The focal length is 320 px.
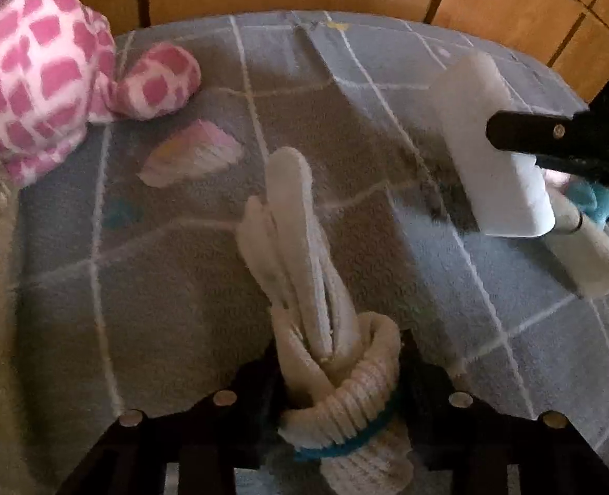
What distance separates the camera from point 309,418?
0.265ft

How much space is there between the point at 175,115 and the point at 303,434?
7.57 inches

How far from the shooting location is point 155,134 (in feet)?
0.572

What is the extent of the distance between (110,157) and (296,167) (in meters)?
0.135

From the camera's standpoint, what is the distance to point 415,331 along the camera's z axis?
0.139 m

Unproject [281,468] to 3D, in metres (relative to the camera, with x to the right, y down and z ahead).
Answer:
(-0.012, 0.086, 0.104)

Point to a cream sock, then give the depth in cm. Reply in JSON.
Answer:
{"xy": [589, 255], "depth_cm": 13.9}

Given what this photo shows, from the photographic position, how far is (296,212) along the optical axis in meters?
0.098

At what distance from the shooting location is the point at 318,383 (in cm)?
8.6

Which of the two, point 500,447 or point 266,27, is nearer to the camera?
point 500,447

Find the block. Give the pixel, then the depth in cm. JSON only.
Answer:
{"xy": [490, 151], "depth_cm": 12.4}

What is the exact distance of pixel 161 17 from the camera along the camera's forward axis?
0.865 ft

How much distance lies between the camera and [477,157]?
0.134m

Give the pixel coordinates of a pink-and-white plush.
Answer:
(32,67)

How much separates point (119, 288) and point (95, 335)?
0.082ft

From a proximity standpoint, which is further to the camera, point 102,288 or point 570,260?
point 570,260

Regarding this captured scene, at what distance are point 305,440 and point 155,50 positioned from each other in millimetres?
213

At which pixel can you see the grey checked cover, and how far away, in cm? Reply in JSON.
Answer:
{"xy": [162, 281], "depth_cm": 13.4}

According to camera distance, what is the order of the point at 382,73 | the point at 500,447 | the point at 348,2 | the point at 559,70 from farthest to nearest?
the point at 559,70
the point at 348,2
the point at 382,73
the point at 500,447

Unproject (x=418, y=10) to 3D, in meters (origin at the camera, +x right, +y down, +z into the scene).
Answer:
(0.149, -0.337, 0.340)

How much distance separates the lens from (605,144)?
62 mm
